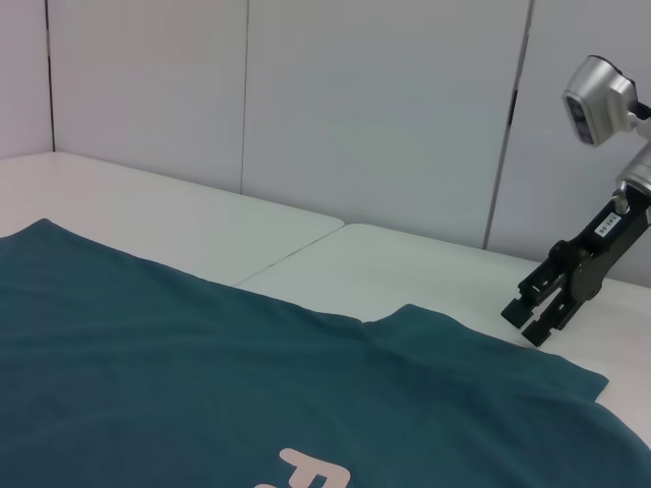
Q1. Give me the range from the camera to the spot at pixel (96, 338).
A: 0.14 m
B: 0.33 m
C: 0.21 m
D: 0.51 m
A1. D: 0.51 m

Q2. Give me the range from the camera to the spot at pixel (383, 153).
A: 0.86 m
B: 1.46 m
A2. A: 0.86 m

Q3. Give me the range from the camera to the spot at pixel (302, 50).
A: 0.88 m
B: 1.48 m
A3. A: 0.88 m

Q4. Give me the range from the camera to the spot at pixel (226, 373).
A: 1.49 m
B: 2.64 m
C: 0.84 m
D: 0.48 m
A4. D: 0.48 m

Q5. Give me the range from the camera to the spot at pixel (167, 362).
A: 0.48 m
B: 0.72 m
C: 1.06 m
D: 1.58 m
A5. A: 0.48 m

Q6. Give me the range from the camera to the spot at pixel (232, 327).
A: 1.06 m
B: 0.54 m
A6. B: 0.54 m

